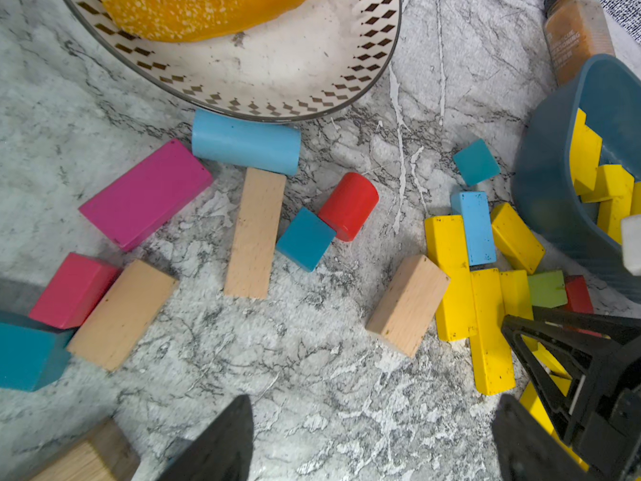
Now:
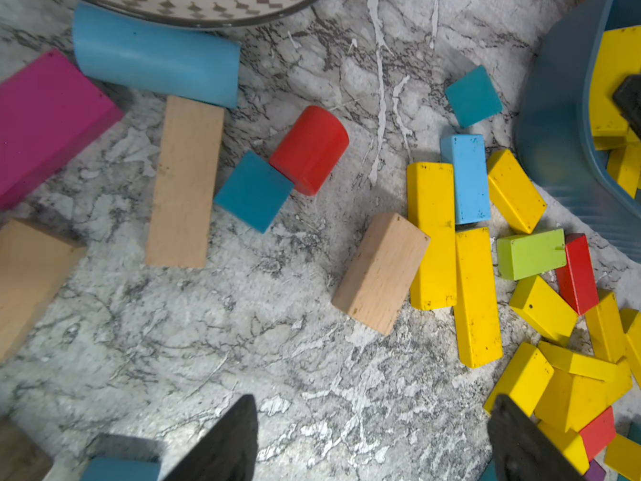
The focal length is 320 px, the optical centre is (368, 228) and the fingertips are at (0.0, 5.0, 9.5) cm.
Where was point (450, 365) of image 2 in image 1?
[467, 394]
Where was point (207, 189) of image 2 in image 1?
[271, 236]
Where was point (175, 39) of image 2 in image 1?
[258, 130]
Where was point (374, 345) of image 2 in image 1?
[399, 372]
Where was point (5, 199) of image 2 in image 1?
[132, 244]
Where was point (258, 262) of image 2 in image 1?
[304, 296]
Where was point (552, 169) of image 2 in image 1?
[547, 219]
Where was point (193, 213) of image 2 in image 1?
[261, 255]
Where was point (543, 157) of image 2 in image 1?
[539, 209]
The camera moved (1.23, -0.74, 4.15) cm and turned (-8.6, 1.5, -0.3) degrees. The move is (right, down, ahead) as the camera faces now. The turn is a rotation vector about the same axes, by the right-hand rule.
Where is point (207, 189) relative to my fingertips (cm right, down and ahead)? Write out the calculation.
In image 1: (271, 236)
Lens distortion: small
Without the rotation = (271, 236) rotated by (8.6, -1.5, 0.3) degrees = (261, 187)
Disparity in x = 261 - 207 = 54 px
Pixels from centre = 261 - 368 = -107 px
Depth = (focal length × move right - pixels from centre × move ahead) / disparity = (320 × 1.23 - (-107) × 4.15) / 54 = (393.6 - (-444.05)) / 54 = 837.65 / 54 = 15.5 cm
Right of the camera = (x - centre x) × depth / focal length = (207 - 368) × 15.5 / 320 = -7.8 cm
Down from the camera = (y - centre y) × depth / focal length = (189 - 228) × 15.5 / 320 = -1.9 cm
Offset = (right, down, depth) - fingertips = (-7.8, -1.9, 15.5) - (0.0, 5.0, 9.5) = (-7.8, -6.9, 6.0) cm
Between the fingers? no
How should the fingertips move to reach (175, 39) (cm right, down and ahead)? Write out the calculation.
In image 1: (258, 130)
Lens distortion: small
Without the rotation = (258, 130) rotated by (8.6, -1.5, 0.3) degrees = (242, 73)
Disparity in x = 242 - 175 = 67 px
Pixels from centre = 242 - 368 = -126 px
Depth = (focal length × move right - pixels from centre × move ahead) / disparity = (320 × 1.23 - (-126) × 4.15) / 67 = (393.6 - (-522.9)) / 67 = 916.5 / 67 = 13.7 cm
Right of the camera ≈ -8.3 cm
Down from the camera ≈ -7.6 cm
Offset = (right, down, depth) - fingertips = (-8.3, -7.6, 13.7) - (0.0, 5.0, 9.5) = (-8.3, -12.6, 4.2) cm
Between the fingers? no
